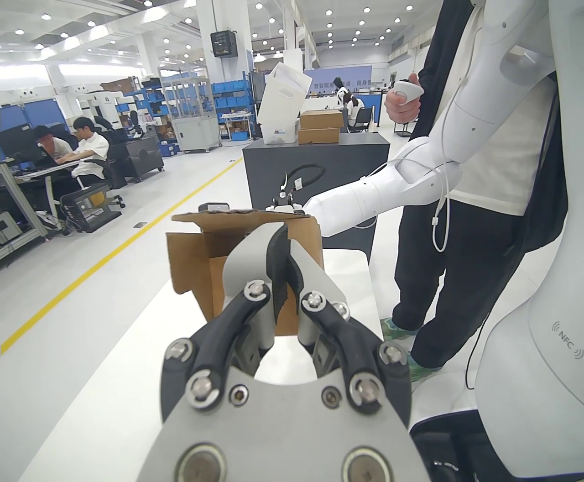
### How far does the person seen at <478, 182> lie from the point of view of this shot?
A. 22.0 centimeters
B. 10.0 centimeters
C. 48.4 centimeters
C

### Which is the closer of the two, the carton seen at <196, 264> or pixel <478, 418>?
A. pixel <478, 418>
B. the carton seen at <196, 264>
B

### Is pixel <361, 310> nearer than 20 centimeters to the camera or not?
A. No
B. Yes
A

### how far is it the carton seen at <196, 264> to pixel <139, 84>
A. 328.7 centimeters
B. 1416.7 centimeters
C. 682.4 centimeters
C

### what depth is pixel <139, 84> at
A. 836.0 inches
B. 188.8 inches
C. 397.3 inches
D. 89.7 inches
B

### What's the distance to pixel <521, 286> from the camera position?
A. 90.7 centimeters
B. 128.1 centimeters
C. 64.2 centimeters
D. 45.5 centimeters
B

